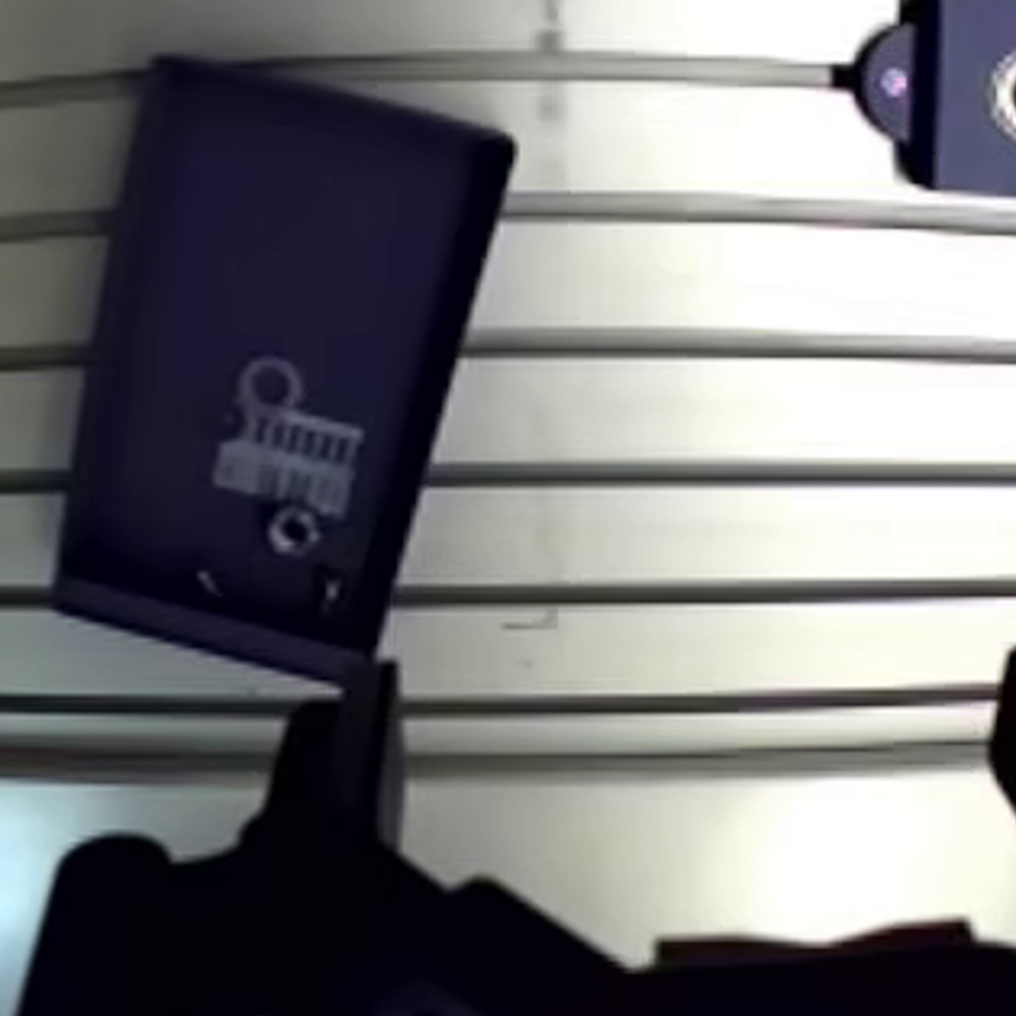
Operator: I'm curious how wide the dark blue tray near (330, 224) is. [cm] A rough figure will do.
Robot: 13 cm
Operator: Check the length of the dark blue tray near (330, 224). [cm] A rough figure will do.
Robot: 21 cm
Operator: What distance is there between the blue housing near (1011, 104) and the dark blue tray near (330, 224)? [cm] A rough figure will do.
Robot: 24 cm
